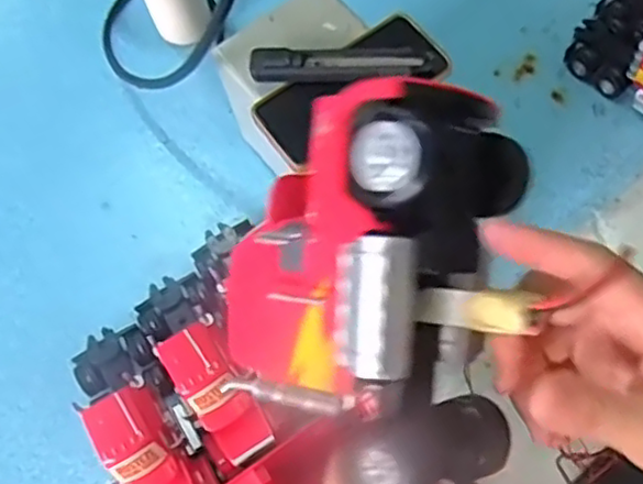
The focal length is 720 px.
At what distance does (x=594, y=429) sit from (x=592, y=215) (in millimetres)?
542

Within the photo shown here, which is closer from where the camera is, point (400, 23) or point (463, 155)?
point (463, 155)

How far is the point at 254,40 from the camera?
0.678 m

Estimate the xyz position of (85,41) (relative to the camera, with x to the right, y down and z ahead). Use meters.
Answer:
(-0.282, -0.240, 0.896)

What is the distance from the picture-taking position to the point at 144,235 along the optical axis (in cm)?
78.6

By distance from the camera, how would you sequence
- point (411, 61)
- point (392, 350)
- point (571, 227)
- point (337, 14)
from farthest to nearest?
point (571, 227)
point (337, 14)
point (411, 61)
point (392, 350)

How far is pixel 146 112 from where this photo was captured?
0.848 m

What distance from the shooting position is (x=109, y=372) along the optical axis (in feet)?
2.253

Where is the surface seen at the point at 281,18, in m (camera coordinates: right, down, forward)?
(-0.036, -0.208, 0.680)

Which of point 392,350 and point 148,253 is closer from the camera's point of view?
point 392,350

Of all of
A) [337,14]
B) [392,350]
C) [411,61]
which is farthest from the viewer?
[337,14]

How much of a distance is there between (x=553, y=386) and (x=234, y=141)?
61.6 centimetres

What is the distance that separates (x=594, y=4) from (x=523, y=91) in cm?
14.1

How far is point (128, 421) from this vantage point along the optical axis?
0.593 metres

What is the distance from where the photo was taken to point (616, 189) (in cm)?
74.6

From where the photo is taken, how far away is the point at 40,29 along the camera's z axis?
3.003 ft

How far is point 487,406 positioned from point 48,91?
748 mm

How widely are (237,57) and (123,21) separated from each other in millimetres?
298

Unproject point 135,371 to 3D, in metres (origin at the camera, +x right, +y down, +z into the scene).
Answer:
(-0.174, 0.122, 0.684)

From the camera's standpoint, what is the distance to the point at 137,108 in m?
0.852

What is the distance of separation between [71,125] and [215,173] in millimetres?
187

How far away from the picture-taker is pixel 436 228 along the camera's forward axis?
254 mm

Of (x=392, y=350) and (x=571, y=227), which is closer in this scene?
(x=392, y=350)
